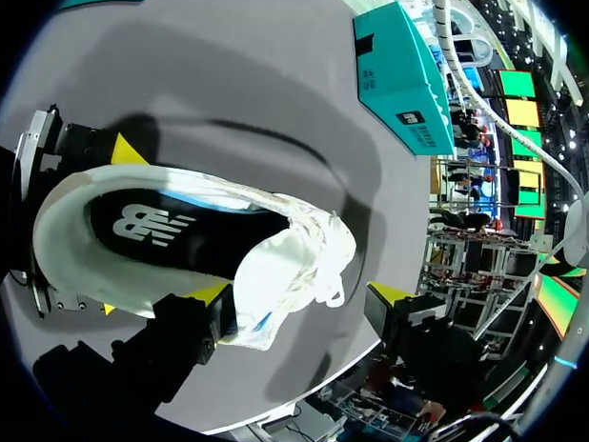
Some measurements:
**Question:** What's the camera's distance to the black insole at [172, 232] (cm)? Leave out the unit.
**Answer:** 12

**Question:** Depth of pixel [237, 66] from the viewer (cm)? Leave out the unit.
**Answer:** 17

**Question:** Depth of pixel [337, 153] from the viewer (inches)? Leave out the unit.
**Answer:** 12

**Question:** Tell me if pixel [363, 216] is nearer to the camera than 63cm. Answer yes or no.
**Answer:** Yes.

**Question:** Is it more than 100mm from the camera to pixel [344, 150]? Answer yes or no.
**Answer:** Yes.

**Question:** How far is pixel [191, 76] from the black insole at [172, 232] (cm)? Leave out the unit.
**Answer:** 15

